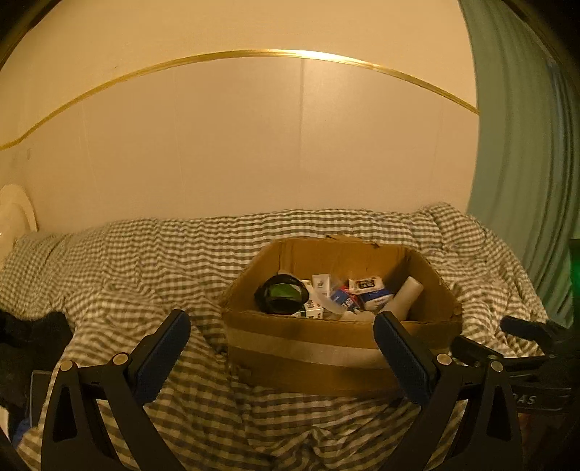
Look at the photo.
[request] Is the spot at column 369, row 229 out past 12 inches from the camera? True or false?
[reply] True.
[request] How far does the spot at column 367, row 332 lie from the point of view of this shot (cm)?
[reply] 18.9 centimeters.
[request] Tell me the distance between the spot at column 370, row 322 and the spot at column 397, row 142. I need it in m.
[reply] 0.599 meters.
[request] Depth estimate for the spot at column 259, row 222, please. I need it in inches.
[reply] 23.2 inches.
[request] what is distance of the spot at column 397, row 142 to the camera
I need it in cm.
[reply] 56.0 centimeters.
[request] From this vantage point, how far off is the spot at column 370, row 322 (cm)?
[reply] 19.0 centimeters.
